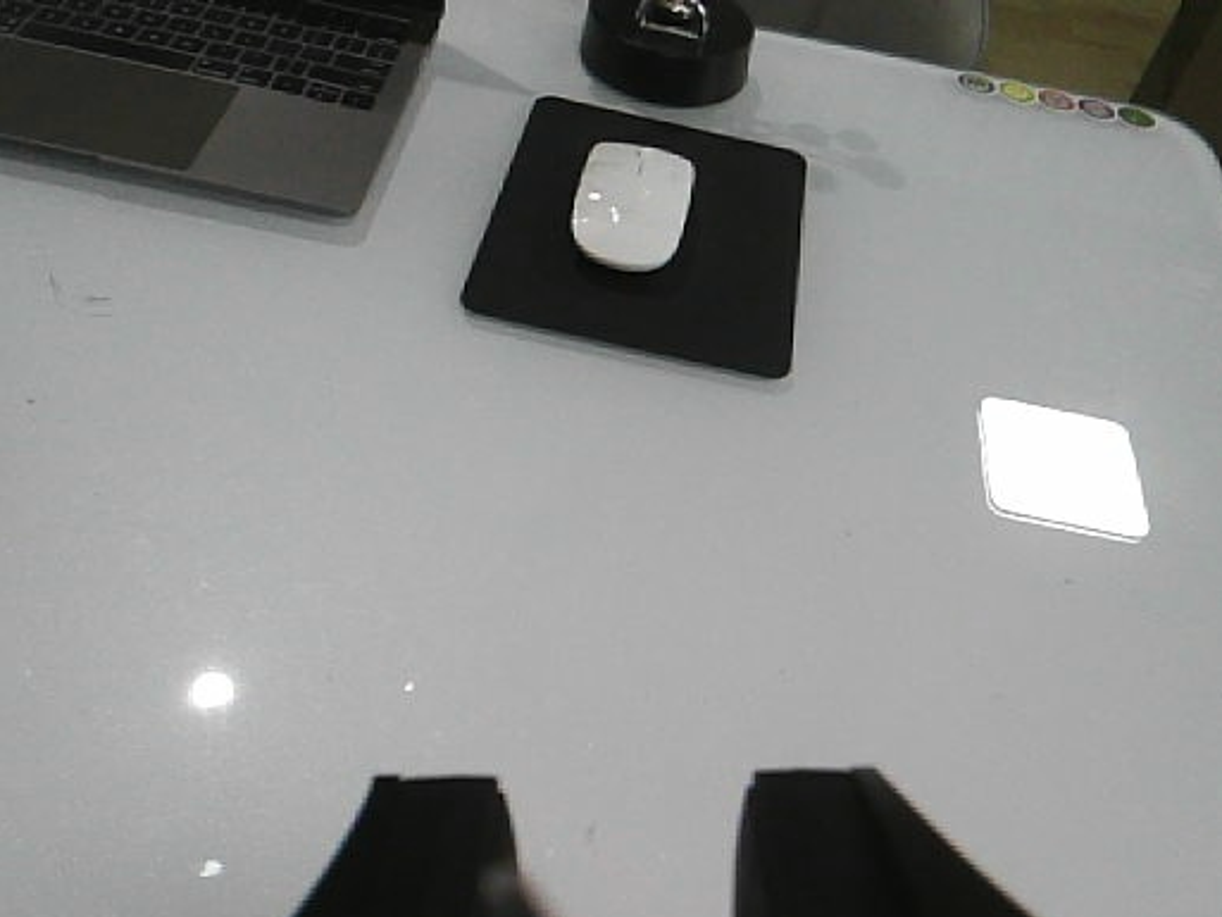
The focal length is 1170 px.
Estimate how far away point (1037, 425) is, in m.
0.578
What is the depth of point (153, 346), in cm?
51.7
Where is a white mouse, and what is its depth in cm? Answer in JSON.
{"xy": [637, 189], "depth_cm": 61.5}
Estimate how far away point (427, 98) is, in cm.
67.8
